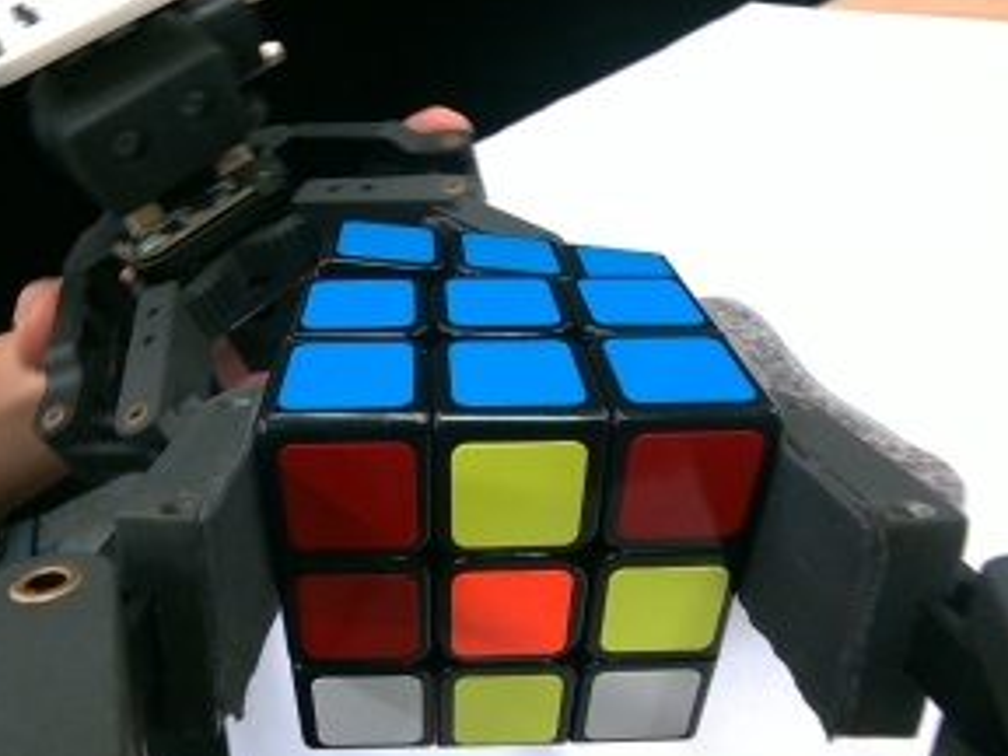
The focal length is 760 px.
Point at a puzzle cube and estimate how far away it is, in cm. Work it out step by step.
Position in the image: (512, 495)
Edge pixels: (264, 484), (761, 484)
Span in pixels = 761 - 264 = 497 px
True span: about 5.3 cm
Depth = focal length * true span / span in pixels = 760 * 5.3 / 497 = 8.1 cm
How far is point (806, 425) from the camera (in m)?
0.09
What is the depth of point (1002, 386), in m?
0.24
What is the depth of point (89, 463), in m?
0.16
